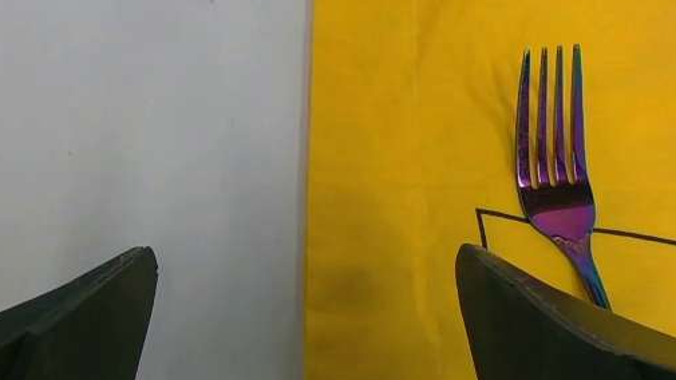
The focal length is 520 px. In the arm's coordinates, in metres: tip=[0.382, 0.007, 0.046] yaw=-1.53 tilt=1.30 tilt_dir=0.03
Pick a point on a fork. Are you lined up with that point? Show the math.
Fork: pixel (558, 209)
Where the gripper would land, going straight down: (302, 286)
Gap right in the picture ≈ 0.091 m
Gap up in the picture ≈ 0.027 m
Picture right, in the arm's axes = (cos(yaw), sin(yaw)) = (cos(-1.53), sin(-1.53)) = (0.041, -0.999)
Picture up, in the arm's axes = (-sin(yaw), cos(yaw)) = (0.999, 0.041)
Move = gap right × picture right + gap up × picture up = 0.091 × (0.041, -0.999) + 0.027 × (0.999, 0.041) = (0.031, -0.090) m
New position = tip + move = (0.382, 0.007) + (0.031, -0.090) = (0.413, -0.083) m
Length of the move = √(0.031² + (-0.090)²) = 0.095 m
Lined up (within 0.02 m)? 0.095 ≥ 0.02, so no
